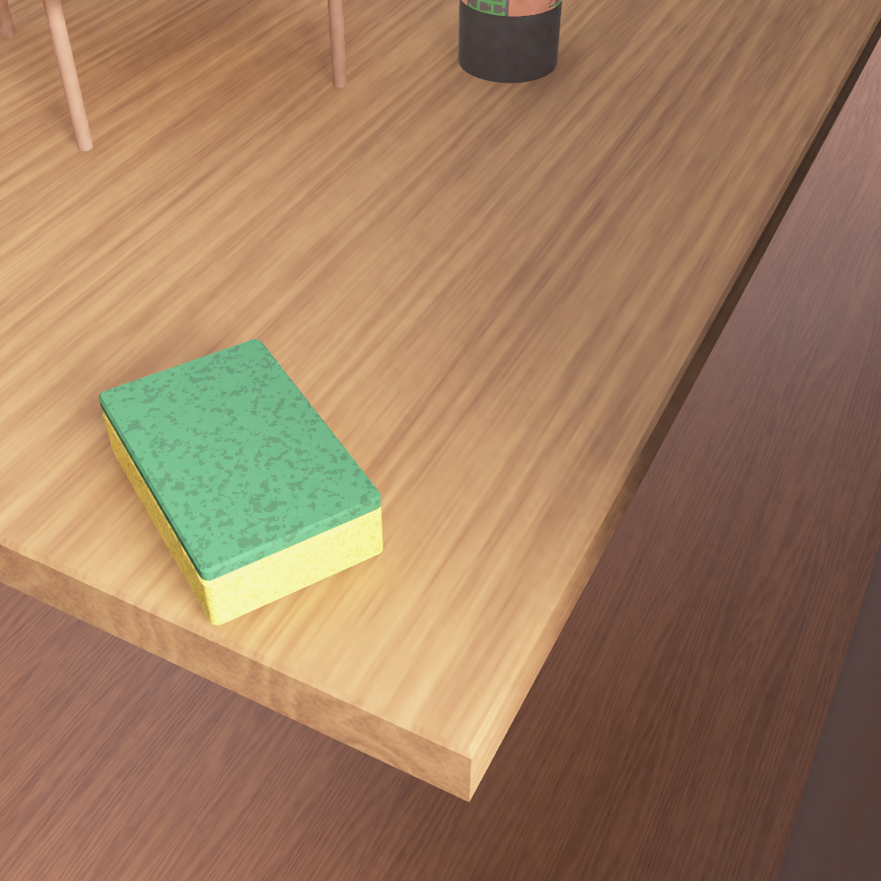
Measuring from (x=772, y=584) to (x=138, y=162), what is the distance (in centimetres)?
107.2

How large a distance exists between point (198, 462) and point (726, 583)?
1.150m

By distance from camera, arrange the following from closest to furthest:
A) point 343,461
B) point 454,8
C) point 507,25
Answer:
1. point 343,461
2. point 507,25
3. point 454,8

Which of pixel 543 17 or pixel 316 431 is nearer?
pixel 316 431

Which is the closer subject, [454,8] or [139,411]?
[139,411]

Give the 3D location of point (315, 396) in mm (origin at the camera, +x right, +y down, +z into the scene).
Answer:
(-51, -18, 465)

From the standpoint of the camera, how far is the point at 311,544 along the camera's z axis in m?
0.378

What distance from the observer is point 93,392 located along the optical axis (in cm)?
46.6

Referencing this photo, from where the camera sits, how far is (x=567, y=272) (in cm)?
52.9

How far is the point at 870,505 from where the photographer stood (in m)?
1.540

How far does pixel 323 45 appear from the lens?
2.305 ft

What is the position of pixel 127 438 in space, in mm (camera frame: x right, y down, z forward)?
(-111, -1, 403)

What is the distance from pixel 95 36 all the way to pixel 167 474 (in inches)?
17.01

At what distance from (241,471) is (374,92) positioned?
1.125 feet

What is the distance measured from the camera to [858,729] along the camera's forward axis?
0.850 m

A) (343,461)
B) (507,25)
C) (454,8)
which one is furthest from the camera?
(454,8)

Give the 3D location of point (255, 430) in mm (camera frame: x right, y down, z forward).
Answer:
(-66, -4, 406)

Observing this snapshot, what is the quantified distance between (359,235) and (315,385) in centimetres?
11.2

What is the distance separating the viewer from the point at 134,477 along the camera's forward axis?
41.2 centimetres

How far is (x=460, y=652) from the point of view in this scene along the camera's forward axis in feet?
1.225

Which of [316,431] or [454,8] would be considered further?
[454,8]

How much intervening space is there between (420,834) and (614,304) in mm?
836

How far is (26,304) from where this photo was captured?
50.9cm
